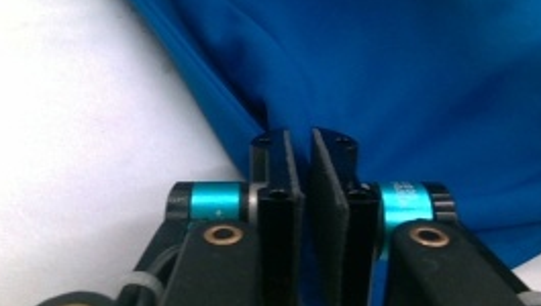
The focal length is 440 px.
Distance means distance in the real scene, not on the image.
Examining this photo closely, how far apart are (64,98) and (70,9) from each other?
0.118ft

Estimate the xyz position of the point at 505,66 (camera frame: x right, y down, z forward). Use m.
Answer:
(0.089, -0.033, 0.170)

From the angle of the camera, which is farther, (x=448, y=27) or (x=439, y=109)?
(x=448, y=27)

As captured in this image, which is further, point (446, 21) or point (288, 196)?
point (446, 21)

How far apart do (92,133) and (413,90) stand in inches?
3.96

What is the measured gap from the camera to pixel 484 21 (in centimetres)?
17.9

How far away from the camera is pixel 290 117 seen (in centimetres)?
11.7

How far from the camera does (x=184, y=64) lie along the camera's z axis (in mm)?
119

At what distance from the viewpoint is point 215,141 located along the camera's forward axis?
0.111 meters

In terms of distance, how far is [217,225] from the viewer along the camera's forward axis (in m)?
0.076

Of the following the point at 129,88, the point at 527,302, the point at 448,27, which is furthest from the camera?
the point at 448,27

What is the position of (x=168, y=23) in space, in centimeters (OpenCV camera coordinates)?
(-2.9, -3.7, 12.5)

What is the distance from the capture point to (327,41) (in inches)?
5.87

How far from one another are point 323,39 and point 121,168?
7.9 cm

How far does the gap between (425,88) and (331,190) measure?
0.275 feet

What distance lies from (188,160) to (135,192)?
0.056ft

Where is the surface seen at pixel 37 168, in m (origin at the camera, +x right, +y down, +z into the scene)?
(-0.056, 0.004, 0.105)

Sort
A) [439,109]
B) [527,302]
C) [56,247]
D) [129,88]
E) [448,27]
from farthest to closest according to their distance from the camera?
[448,27] → [439,109] → [129,88] → [56,247] → [527,302]

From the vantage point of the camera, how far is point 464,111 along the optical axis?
15.4cm

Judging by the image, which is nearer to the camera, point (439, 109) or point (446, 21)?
point (439, 109)

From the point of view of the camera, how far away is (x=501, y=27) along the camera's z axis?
0.180 metres

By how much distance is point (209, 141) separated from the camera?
4.47 inches

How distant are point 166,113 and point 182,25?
27 mm
